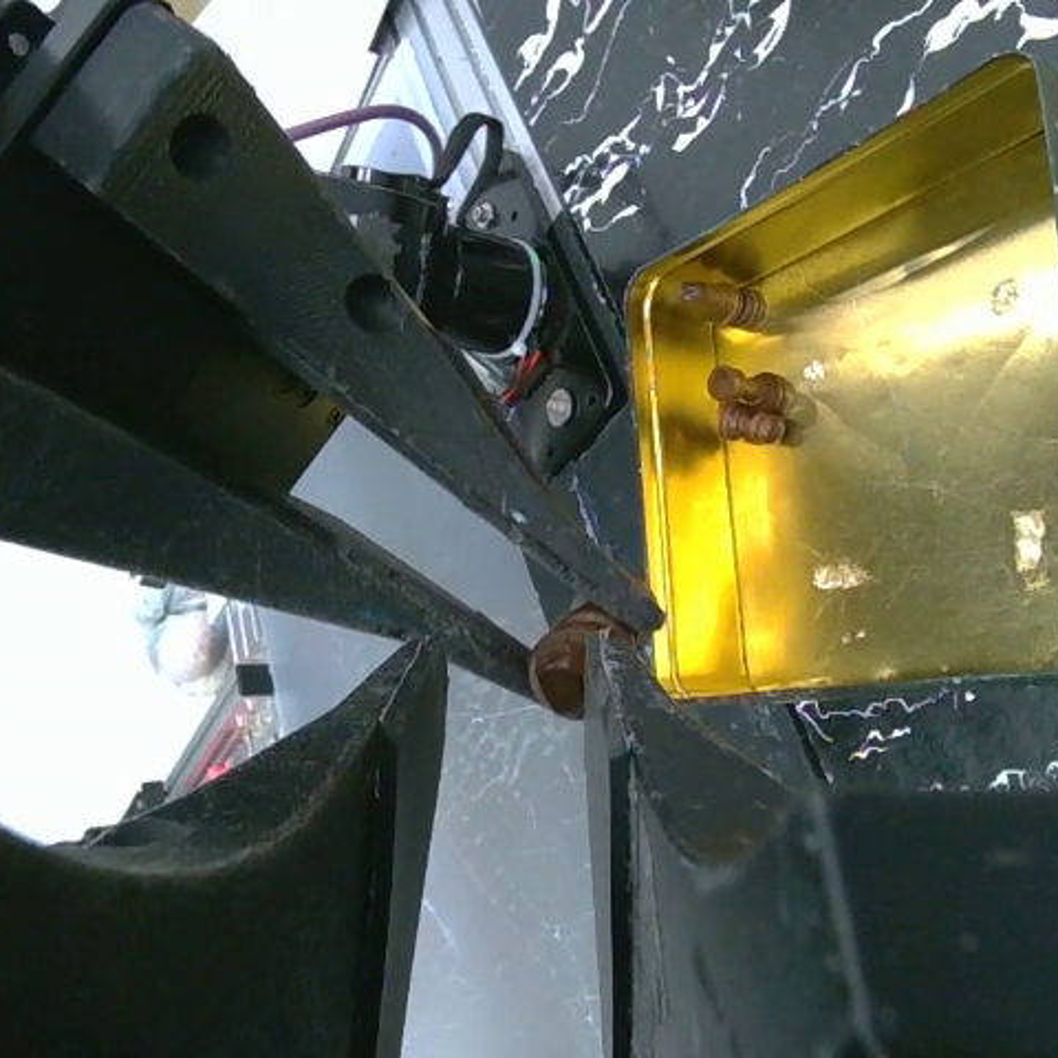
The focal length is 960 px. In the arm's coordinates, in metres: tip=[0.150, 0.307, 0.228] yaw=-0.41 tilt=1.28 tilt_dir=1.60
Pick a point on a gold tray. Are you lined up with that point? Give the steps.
Gold tray: at (884, 552)
Spot straight below the gripper: (1031, 667)
Offset right in the picture ~ -0.073 m
Offset up in the picture ~ 0.043 m
Picture right, in the arm's axes = (cos(yaw), sin(yaw)) = (cos(-0.41), sin(-0.41)) = (0.917, -0.399)
Picture up, in the arm's axes = (-sin(yaw), cos(yaw)) = (0.399, 0.917)
Move = offset right * picture right + offset up * picture up = -0.073 * (0.917, -0.399) + 0.043 * (0.399, 0.917) = (-0.050, 0.069) m
Target = tip + move = (0.150, 0.307) + (-0.050, 0.069) = (0.100, 0.376) m
Length of the move = sqrt((-0.050)**2 + 0.069**2) = 0.085 m
Lined up (within 0.02 m)? 0.085 >= 0.02, so no
